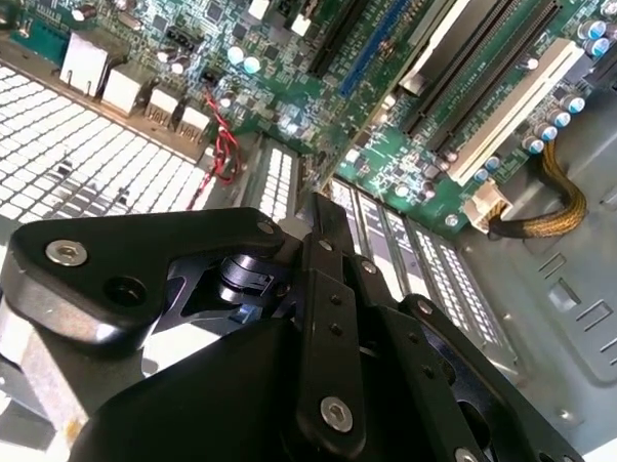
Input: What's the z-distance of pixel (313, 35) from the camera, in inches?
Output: 8.1 inches
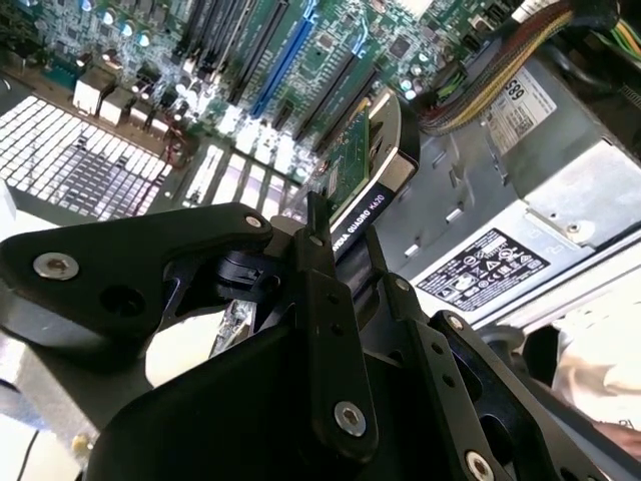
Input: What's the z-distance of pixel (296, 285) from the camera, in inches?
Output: 3.8 inches
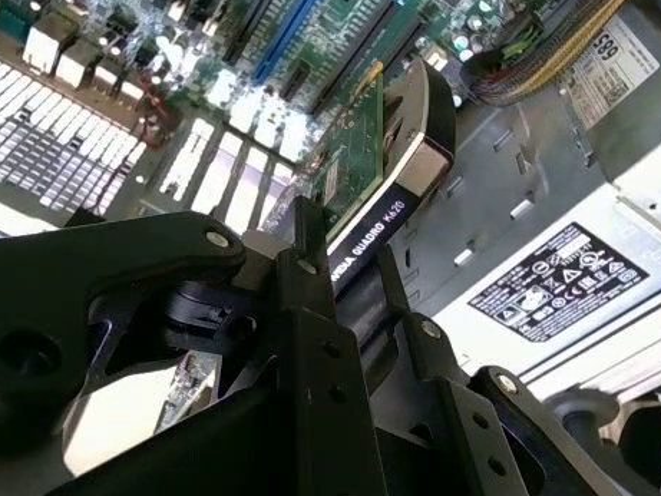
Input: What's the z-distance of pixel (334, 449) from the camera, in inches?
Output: 2.8 inches
